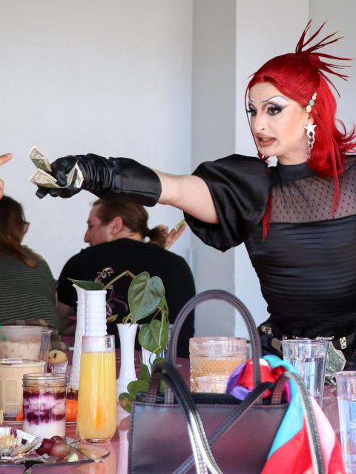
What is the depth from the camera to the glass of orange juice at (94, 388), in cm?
138.8
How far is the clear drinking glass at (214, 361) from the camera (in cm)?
152.3
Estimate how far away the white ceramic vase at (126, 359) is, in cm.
169.0
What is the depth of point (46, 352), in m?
1.88
